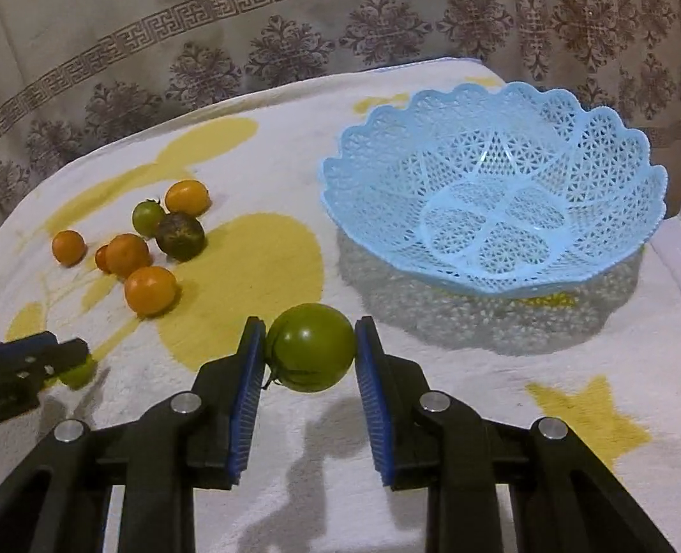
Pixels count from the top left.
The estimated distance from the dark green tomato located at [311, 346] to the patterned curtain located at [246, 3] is 569mm.
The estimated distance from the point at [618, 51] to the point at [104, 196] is 775mm.
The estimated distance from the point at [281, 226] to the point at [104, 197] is 285mm.
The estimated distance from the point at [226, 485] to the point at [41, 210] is 599mm.
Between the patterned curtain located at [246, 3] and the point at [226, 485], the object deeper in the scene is the patterned curtain located at [246, 3].
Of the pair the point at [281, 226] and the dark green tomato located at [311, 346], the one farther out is the point at [281, 226].
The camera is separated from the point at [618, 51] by 414mm.
